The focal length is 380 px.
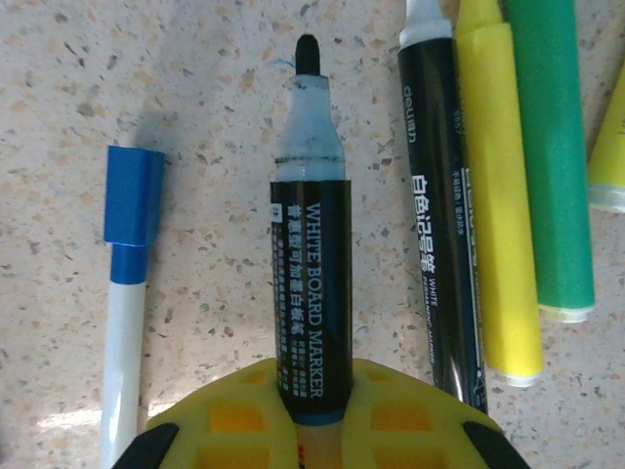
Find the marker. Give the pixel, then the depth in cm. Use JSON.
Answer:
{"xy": [312, 275], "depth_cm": 6.6}

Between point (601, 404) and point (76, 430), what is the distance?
16.9 cm

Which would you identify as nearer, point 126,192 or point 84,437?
point 126,192

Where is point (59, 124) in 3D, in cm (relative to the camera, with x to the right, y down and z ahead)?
(-6.8, -3.0, 10.1)

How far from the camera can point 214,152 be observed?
0.344 ft

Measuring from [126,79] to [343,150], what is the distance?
68 mm

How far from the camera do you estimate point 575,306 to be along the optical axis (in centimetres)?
10.5

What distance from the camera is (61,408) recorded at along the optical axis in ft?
0.372

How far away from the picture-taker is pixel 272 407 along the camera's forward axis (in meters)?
0.067

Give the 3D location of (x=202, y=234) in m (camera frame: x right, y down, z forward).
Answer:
(-0.031, -0.001, 0.108)

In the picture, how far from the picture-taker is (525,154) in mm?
101

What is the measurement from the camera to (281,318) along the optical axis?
0.228 feet

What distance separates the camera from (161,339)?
112mm

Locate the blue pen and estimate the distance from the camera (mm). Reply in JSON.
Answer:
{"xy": [122, 333], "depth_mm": 102}

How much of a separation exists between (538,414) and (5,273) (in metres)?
0.170

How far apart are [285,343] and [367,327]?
53mm

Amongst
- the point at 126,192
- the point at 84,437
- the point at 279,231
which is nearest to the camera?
the point at 279,231

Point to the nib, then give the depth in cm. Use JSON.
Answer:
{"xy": [308, 50], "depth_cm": 6.9}

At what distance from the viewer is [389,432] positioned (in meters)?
0.060

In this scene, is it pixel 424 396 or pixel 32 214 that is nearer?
pixel 424 396
